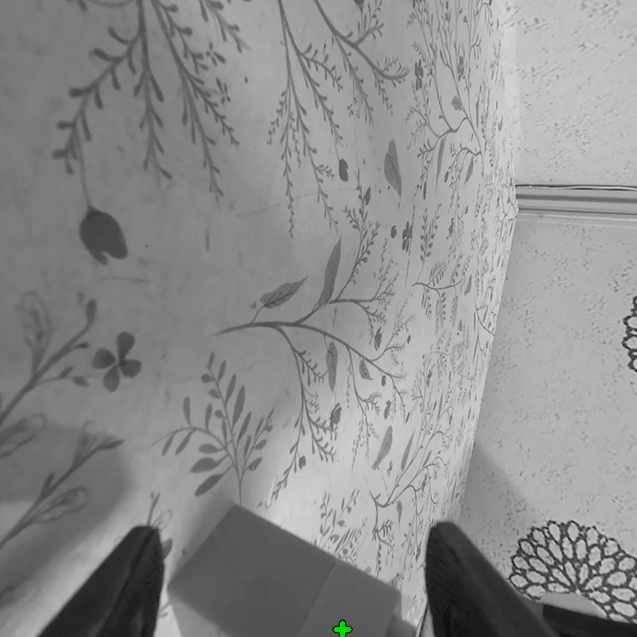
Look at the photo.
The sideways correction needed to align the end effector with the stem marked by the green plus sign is 0.9 cm to the right.
